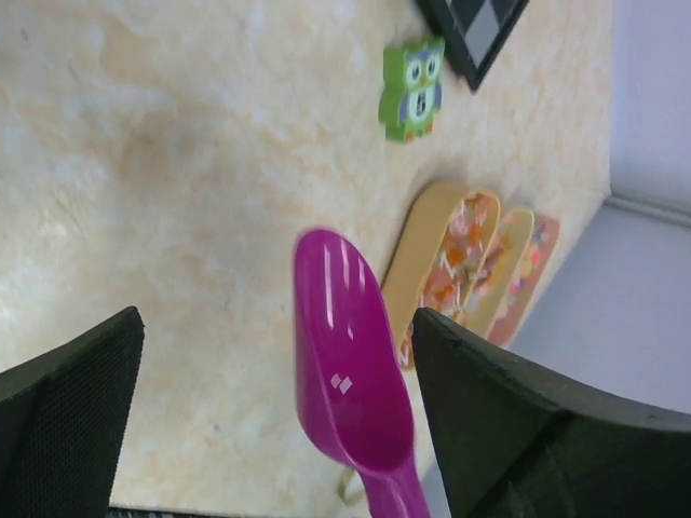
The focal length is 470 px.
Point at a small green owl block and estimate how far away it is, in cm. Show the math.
Location: (412, 62)
Edge pixels: (408, 141), (413, 44)
Apparent span = √((413 − 408)² + (141 − 44)²) = 97 px
Real span ≈ 6.9 cm
Depth = focal length × real span ÷ apparent span = 470 × 6.9 ÷ 97 = 33.4 cm
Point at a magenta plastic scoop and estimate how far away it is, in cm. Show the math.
Location: (352, 393)
Edge pixels: (296, 390), (399, 367)
Apparent span = √((399 − 296)² + (390 − 367)²) = 106 px
Real span ≈ 5.2 cm
Depth = focal length × real span ÷ apparent span = 470 × 5.2 ÷ 106 = 23.1 cm
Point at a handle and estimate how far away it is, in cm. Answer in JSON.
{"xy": [390, 490], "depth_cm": 22.0}
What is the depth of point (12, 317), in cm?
23.8
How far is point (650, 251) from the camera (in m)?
0.804
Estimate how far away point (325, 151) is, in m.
0.334
